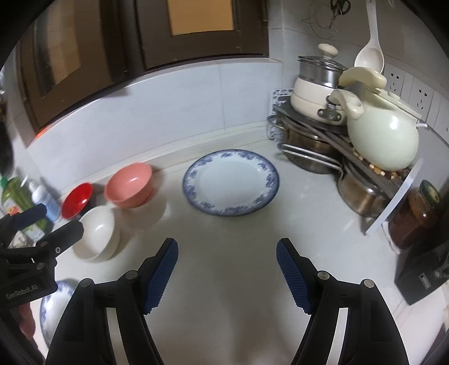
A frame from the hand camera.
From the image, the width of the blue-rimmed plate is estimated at twenty-two centimetres.
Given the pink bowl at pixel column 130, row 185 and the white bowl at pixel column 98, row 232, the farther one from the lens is the pink bowl.
